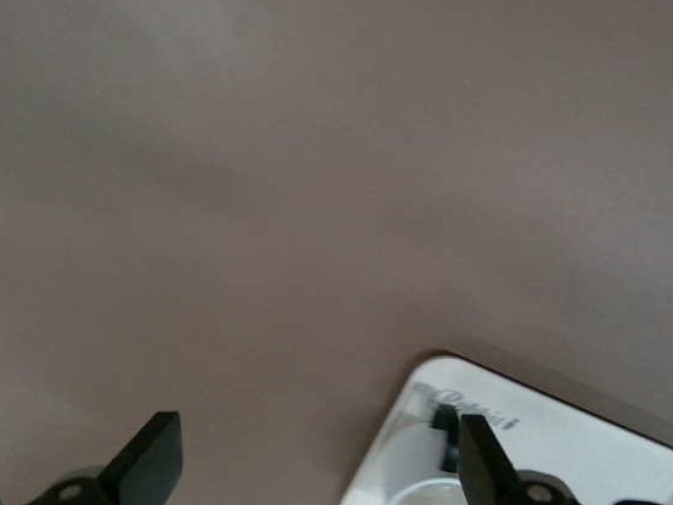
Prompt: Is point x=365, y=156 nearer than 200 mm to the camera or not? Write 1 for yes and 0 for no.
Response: 0

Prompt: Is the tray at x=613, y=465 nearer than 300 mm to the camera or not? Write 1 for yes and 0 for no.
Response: 0

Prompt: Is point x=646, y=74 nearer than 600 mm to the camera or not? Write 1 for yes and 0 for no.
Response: 1

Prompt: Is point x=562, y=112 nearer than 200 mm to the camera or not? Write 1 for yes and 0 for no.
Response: 0

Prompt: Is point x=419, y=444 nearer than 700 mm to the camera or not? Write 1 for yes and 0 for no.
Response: 1

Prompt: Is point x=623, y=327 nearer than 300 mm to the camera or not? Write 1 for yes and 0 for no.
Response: 0

